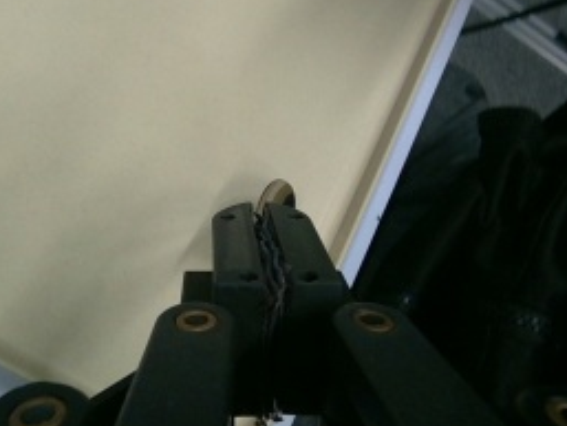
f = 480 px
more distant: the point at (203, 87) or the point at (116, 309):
the point at (203, 87)
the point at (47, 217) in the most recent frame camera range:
216 millimetres
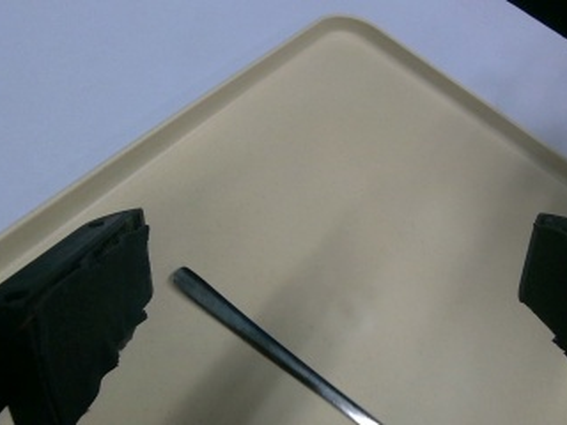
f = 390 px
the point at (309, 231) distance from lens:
204 millimetres
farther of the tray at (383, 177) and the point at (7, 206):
the tray at (383, 177)
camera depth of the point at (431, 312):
196 millimetres
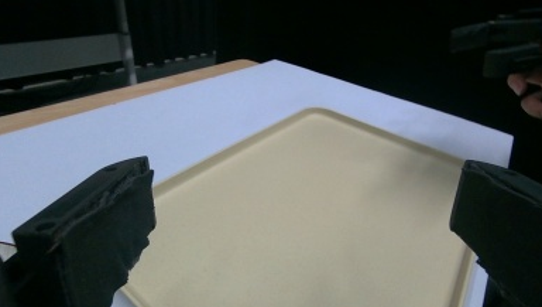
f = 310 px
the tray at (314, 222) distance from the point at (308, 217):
8 millimetres
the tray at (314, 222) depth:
289 millimetres
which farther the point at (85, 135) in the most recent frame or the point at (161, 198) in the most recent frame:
the point at (85, 135) in the most recent frame
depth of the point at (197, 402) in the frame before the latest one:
155 millimetres
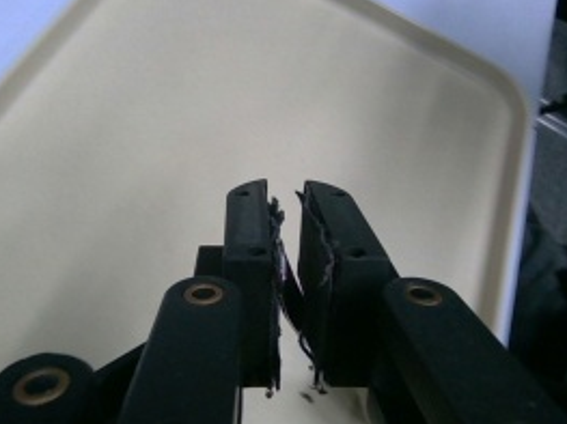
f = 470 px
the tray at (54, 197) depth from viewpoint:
204 millimetres
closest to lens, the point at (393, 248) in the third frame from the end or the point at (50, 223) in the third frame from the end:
the point at (50, 223) in the third frame from the end
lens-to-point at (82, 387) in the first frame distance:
202 millimetres
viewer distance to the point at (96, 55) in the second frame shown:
232 millimetres
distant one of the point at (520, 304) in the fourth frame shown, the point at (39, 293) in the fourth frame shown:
the point at (520, 304) in the fourth frame shown
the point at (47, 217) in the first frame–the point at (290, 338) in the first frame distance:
178 millimetres
